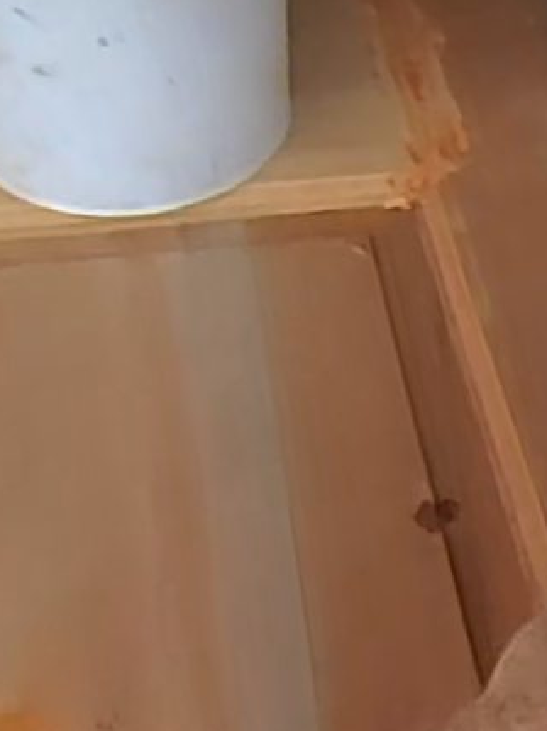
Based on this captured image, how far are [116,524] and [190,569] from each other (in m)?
0.04

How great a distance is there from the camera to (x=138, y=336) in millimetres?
606

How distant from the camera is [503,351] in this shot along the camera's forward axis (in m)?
0.59

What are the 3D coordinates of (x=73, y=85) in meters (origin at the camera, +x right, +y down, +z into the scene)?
(-0.093, -0.131, 0.594)

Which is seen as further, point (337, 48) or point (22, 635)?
point (337, 48)

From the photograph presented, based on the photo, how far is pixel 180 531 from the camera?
0.53m

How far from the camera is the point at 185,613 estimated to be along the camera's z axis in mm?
502

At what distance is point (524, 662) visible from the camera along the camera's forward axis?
1.105 ft

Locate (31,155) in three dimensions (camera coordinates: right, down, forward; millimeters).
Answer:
(-119, -104, 631)

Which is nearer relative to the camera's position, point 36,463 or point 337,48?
point 36,463

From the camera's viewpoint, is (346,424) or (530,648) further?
(346,424)

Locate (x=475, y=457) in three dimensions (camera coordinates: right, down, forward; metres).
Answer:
(0.087, 0.039, 0.548)

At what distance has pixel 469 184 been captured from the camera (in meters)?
0.66

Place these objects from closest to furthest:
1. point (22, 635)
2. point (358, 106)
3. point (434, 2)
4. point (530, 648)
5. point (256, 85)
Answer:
point (530, 648), point (22, 635), point (256, 85), point (358, 106), point (434, 2)

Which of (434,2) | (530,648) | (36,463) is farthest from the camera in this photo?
(434,2)

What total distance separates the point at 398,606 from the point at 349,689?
40mm

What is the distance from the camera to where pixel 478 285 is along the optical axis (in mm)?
613

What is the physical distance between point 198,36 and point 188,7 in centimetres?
2.0

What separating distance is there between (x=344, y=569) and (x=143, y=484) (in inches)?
3.66

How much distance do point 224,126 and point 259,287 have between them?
0.08 m

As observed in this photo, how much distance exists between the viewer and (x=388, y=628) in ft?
1.64

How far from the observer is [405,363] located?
586 millimetres

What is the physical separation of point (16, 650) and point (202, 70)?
0.28 m
